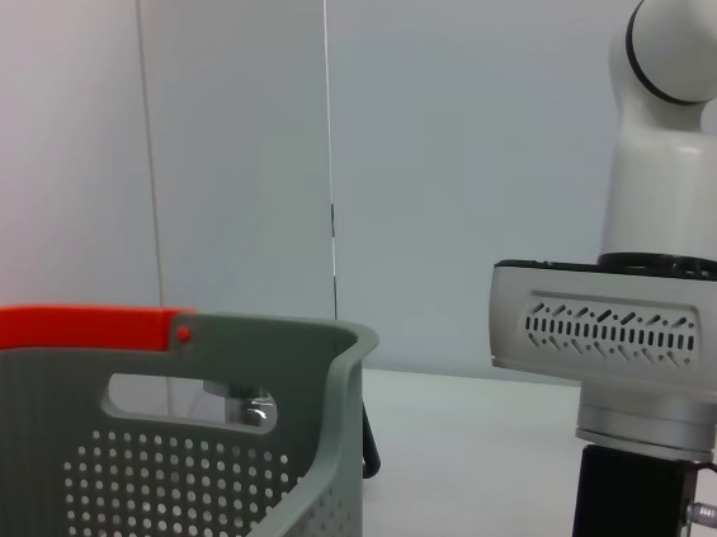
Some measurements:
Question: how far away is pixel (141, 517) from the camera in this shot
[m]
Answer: 0.439 metres

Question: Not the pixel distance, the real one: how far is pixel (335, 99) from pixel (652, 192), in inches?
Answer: 25.0 inches

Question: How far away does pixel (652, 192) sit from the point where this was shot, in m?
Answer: 0.366 metres

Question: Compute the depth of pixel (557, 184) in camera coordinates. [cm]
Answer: 87.4 centimetres

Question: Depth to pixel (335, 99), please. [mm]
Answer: 955 millimetres

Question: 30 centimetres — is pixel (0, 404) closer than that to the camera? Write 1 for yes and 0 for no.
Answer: 0

